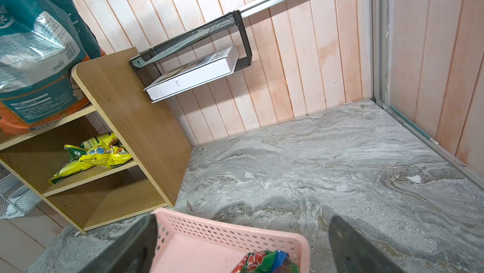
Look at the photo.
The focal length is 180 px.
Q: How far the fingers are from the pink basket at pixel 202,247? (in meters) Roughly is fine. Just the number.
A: 0.37
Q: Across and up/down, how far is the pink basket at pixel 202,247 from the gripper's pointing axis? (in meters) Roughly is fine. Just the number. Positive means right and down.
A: (-0.09, 0.31)
